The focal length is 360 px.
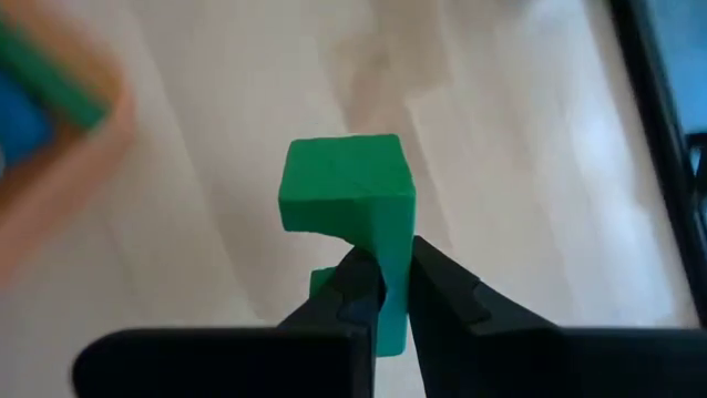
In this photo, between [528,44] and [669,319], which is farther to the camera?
[669,319]

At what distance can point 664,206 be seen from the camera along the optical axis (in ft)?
1.15

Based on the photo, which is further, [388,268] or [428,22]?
[428,22]

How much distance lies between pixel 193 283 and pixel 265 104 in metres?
0.11

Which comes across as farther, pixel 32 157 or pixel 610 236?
pixel 610 236

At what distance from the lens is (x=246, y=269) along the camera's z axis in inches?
8.16

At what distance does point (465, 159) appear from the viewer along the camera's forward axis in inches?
10.55

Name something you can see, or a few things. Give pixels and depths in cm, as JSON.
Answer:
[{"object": "green block", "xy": [347, 182], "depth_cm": 8.4}]

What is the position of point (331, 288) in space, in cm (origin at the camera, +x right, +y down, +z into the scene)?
(-0.4, 1.8, 7.3)

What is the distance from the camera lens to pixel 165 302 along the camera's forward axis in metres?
0.19

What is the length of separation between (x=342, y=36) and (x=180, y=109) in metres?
0.11

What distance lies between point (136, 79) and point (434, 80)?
0.623ft

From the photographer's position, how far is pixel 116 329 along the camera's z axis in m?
0.18

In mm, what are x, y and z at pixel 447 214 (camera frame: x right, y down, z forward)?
(68, 11, 259)

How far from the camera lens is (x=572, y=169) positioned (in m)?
0.31

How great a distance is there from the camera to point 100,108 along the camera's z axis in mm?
175

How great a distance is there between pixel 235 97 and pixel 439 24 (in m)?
0.16

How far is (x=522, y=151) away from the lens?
288 mm
